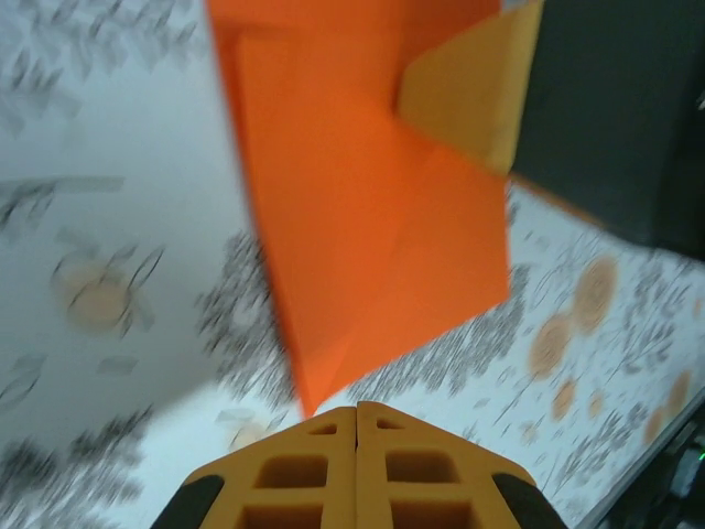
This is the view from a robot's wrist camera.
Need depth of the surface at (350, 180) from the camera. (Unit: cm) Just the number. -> 11.8
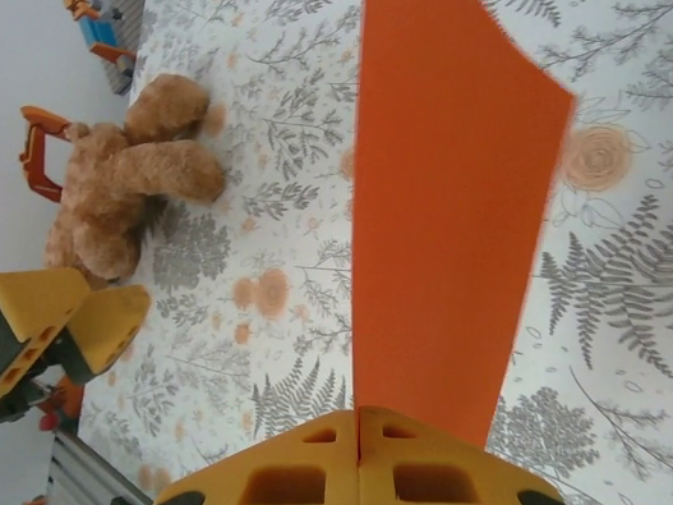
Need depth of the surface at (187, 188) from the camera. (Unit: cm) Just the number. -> 51.4
